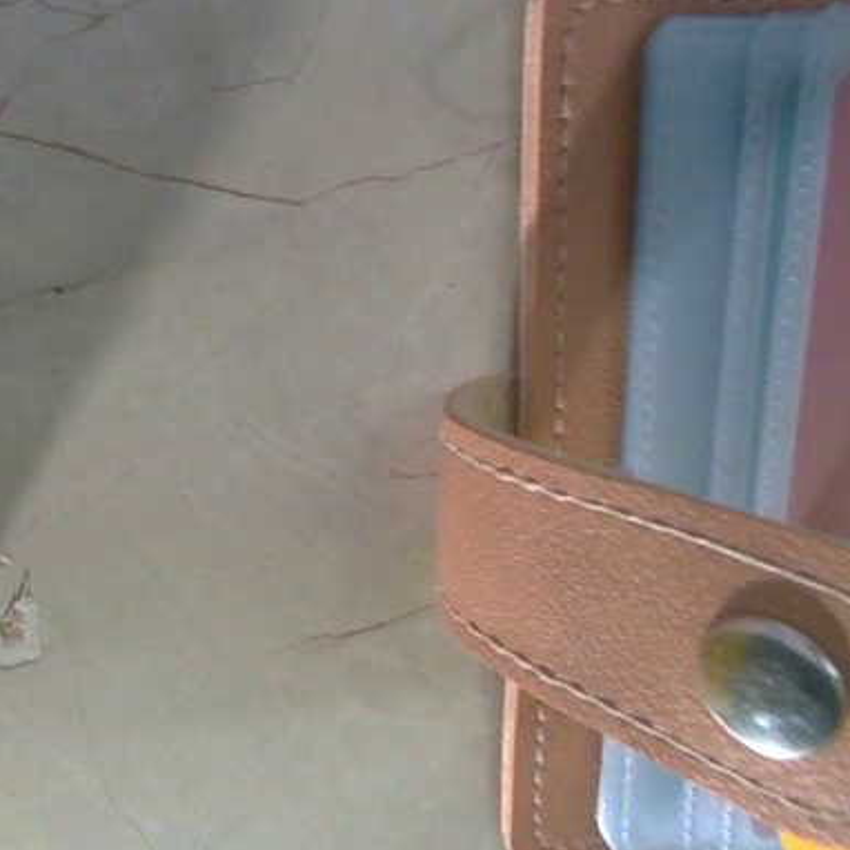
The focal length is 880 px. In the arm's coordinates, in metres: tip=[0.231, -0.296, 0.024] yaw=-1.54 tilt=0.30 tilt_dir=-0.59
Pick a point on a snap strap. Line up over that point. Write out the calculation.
Snap strap: pixel (608, 581)
Spot straight below the gripper: (302, 634)
Gap right in the picture ≈ 0.019 m
Gap up in the picture ≈ 0.021 m
Picture right, in the arm's axes = (cos(yaw), sin(yaw)) = (cos(-1.54), sin(-1.54)) = (0.031, -1.000)
Picture up, in the arm's axes = (-sin(yaw), cos(yaw)) = (1.000, 0.031)
Move = gap right × picture right + gap up × picture up = 0.019 × (0.031, -1.000) + 0.021 × (1.000, 0.031) = (0.022, -0.018) m
Target = tip + move = (0.231, -0.296) + (0.022, -0.018) = (0.253, -0.314) m
Distance to move = √(0.022² + (-0.018)²) = 0.028 m
Already lined up (within 0.02 m)? 0.028 ≥ 0.02, so no
